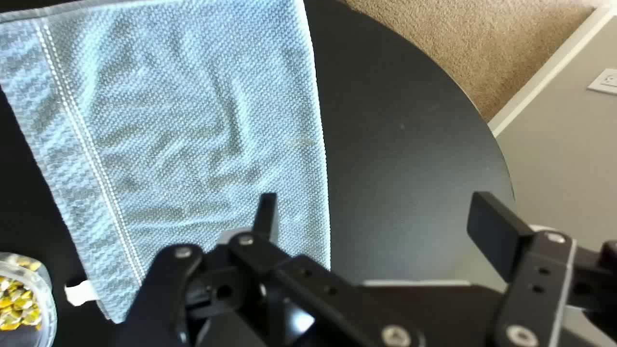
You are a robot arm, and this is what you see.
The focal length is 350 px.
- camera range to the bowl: 44 centimeters
